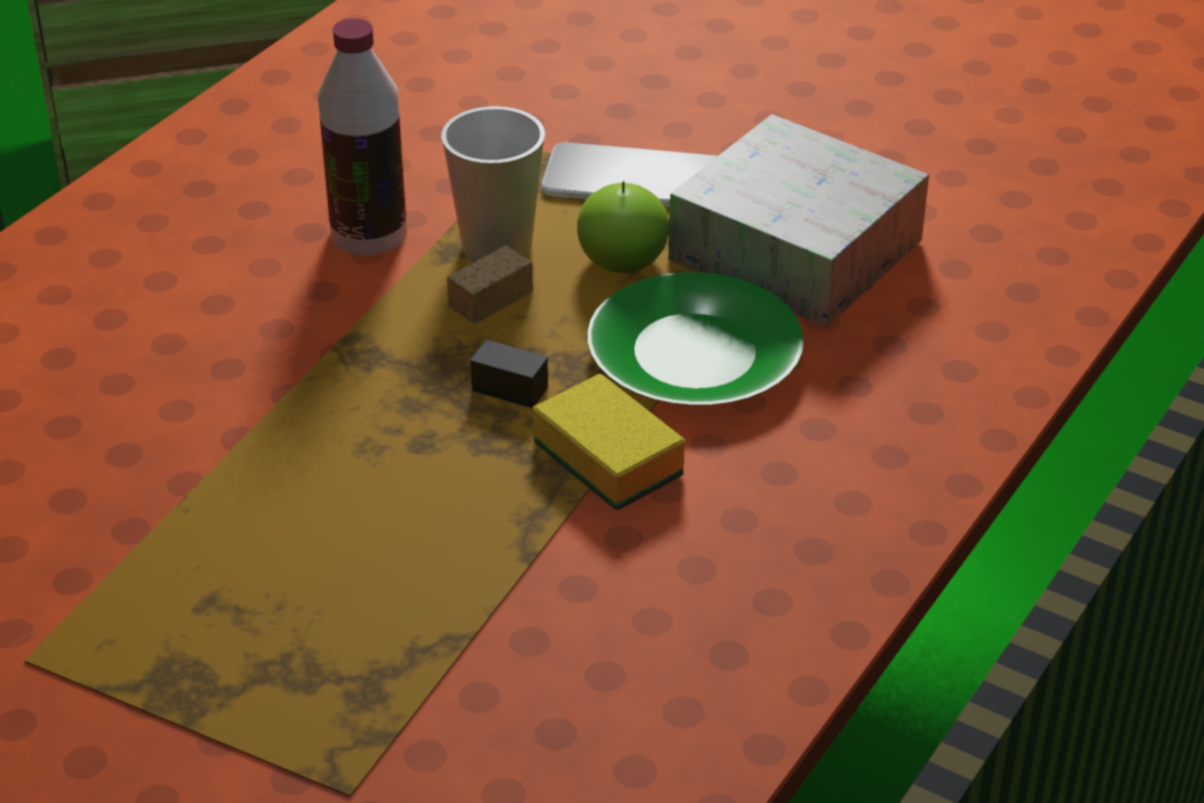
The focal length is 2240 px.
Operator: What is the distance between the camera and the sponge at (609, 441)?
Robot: 1.54 m
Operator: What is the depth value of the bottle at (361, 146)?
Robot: 1.70 m
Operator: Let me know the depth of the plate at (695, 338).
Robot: 1.68 m
